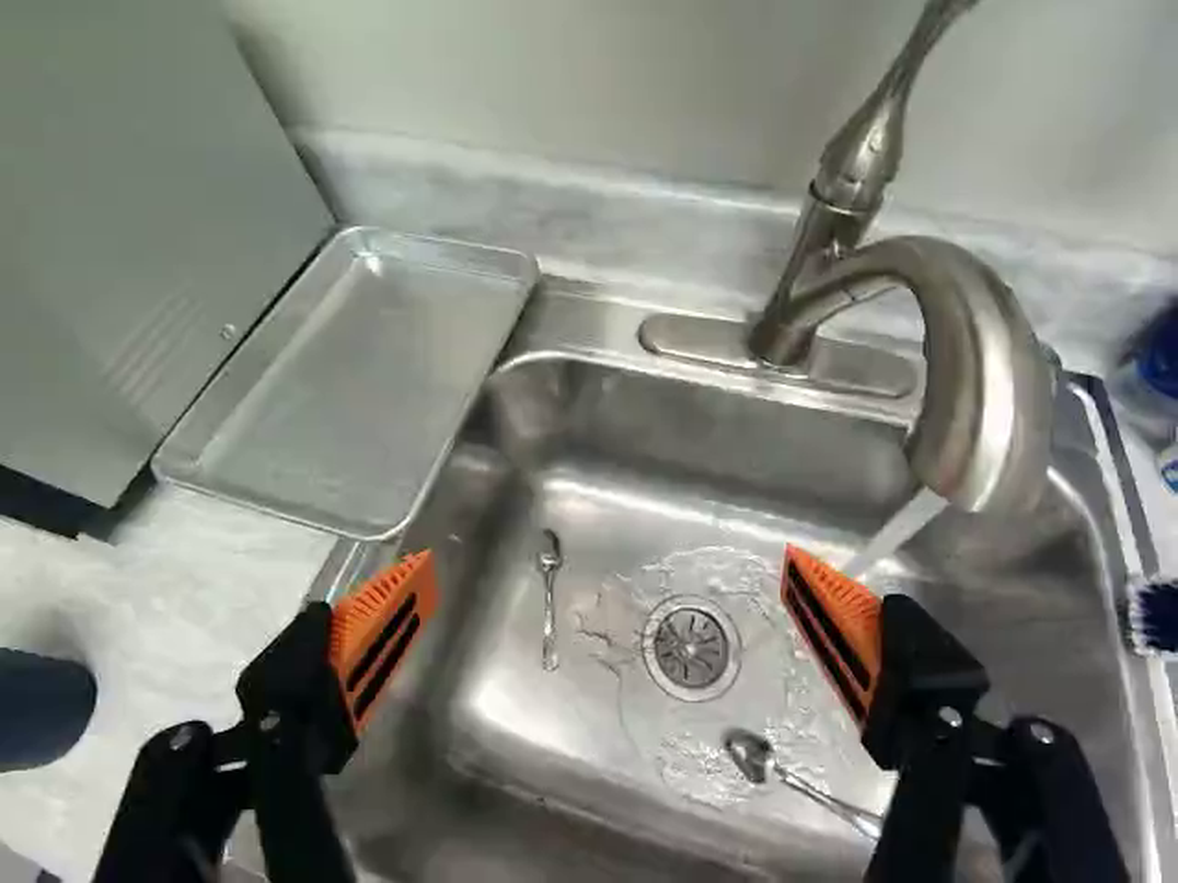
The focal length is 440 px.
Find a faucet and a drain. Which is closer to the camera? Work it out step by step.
Faucet: pixel (980, 442), depth ≈ 17.0 cm
Drain: pixel (689, 639), depth ≈ 50.8 cm
Comparison: 17.0 < 50.8
Closer: faucet
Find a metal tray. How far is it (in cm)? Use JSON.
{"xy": [328, 422], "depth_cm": 39.3}
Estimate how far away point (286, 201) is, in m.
0.411
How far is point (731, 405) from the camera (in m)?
0.424
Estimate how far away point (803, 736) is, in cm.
45.5
